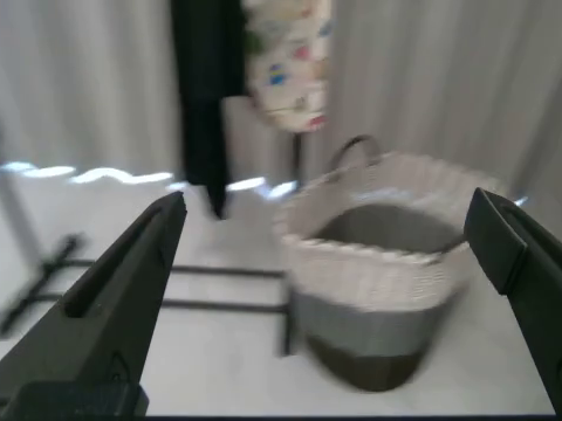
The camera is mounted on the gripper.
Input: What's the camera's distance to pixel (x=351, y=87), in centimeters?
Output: 133.7
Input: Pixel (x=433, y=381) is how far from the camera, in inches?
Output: 36.5
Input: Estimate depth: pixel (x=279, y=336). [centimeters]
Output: 102.5
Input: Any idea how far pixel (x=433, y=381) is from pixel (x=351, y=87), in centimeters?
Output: 96.6
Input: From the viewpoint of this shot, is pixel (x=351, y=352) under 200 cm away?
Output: Yep
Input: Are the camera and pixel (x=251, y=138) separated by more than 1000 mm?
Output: Yep
